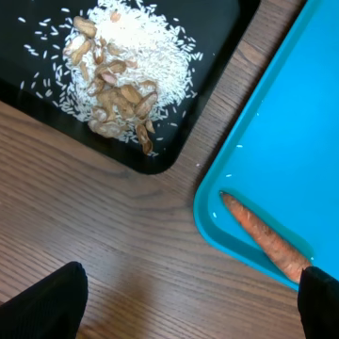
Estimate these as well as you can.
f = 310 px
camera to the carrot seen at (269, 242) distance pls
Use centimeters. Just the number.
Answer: 29.5
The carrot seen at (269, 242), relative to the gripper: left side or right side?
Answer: right
